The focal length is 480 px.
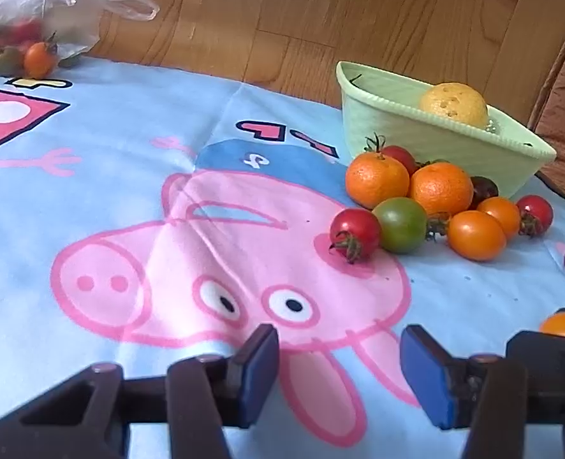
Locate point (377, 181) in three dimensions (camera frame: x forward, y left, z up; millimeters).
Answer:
(266, -54, 27)

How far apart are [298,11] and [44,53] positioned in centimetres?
26.1

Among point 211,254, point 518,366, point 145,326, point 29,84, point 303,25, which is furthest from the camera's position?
point 303,25

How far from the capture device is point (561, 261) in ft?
0.906

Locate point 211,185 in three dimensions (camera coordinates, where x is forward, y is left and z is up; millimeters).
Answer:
(262, 40, 24)

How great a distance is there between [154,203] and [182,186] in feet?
0.083

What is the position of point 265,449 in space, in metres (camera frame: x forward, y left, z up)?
(0.134, 0.007, -0.067)

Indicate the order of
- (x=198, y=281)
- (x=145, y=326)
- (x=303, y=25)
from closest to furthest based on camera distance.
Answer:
1. (x=145, y=326)
2. (x=198, y=281)
3. (x=303, y=25)

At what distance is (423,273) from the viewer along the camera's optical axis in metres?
0.232

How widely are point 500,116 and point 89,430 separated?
0.451 metres

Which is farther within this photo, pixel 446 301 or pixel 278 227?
pixel 278 227

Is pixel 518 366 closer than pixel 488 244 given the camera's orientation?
Yes

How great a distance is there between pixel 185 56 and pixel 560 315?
435 mm

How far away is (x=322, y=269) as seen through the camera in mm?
219

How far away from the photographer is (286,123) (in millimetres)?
378

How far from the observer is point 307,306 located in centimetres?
19.4

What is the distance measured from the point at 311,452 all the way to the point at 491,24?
484 mm

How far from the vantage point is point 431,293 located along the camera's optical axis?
0.720 ft

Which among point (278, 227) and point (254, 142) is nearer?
point (278, 227)

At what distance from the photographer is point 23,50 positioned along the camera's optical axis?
0.353 meters

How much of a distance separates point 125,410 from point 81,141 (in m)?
0.227

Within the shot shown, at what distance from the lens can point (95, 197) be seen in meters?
0.226

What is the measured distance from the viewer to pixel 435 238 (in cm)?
26.4
